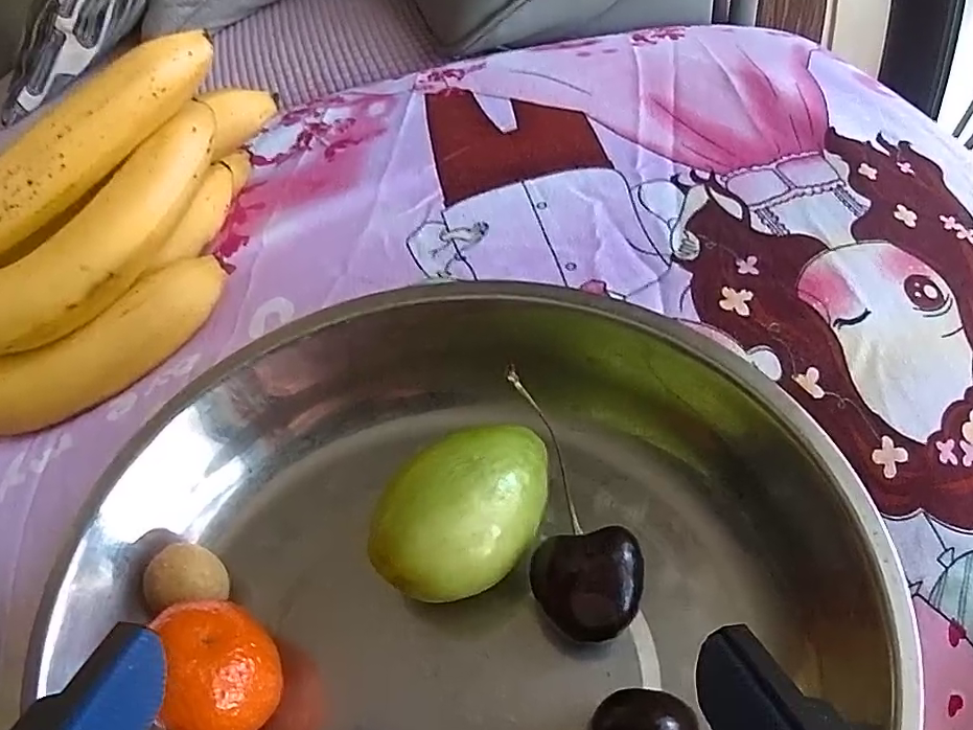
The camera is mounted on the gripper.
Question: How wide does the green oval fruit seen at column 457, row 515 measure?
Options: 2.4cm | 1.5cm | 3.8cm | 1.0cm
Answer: 3.8cm

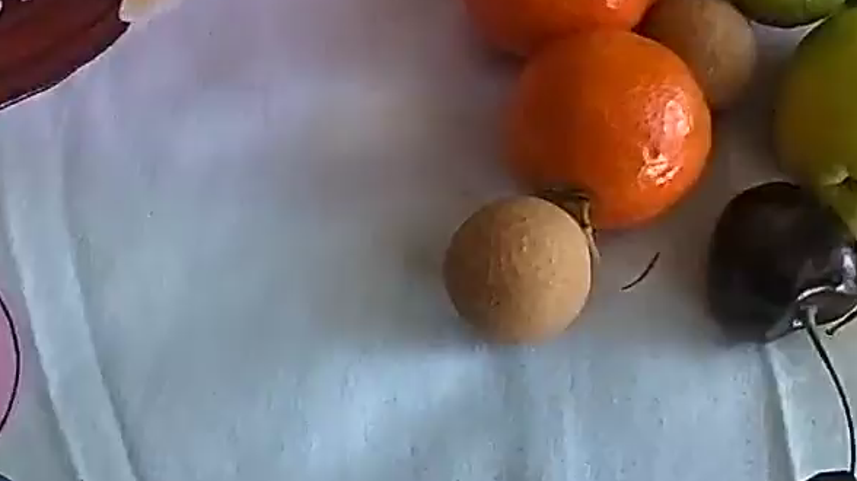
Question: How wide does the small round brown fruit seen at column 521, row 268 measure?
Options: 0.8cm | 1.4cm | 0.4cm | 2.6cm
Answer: 2.6cm

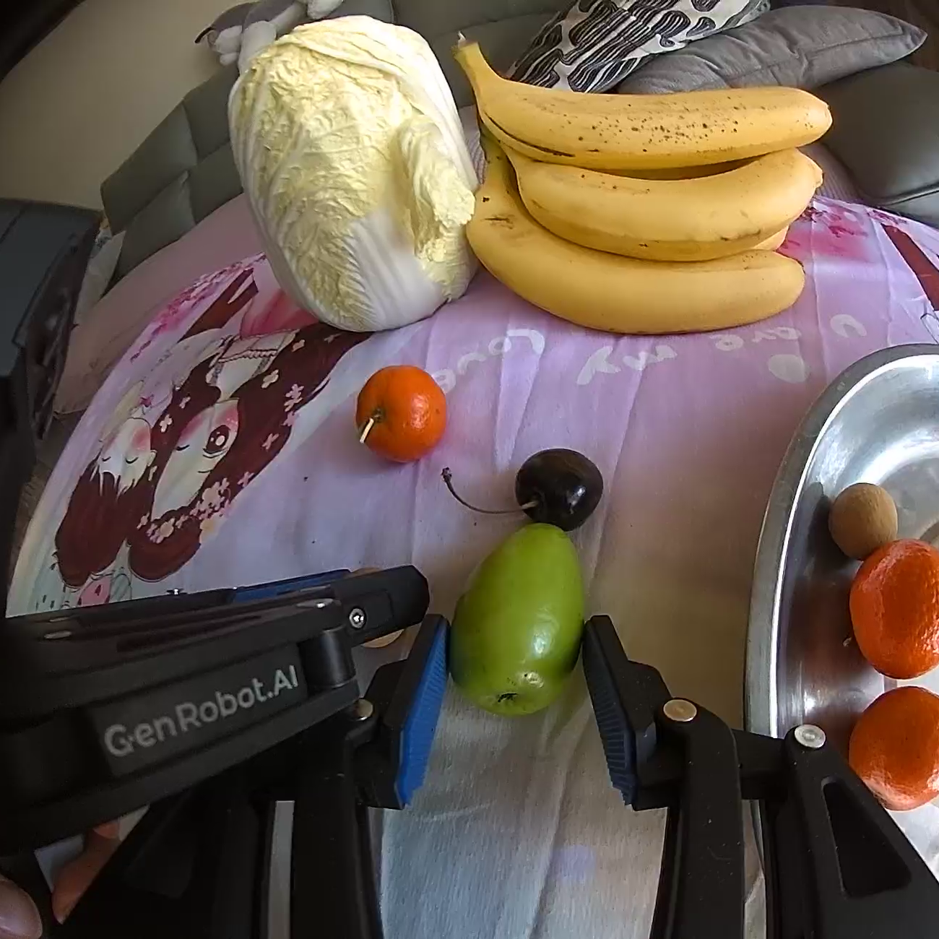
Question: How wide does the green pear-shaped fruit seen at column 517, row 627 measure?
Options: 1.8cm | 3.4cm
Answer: 3.4cm

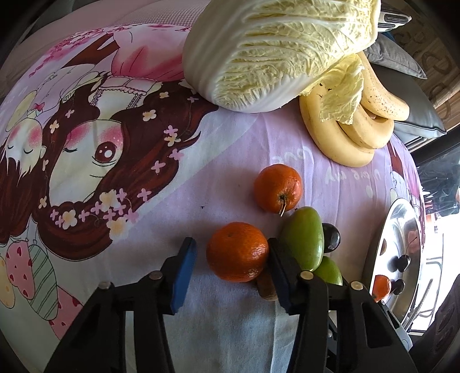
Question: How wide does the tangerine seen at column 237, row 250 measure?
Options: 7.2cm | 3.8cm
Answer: 3.8cm

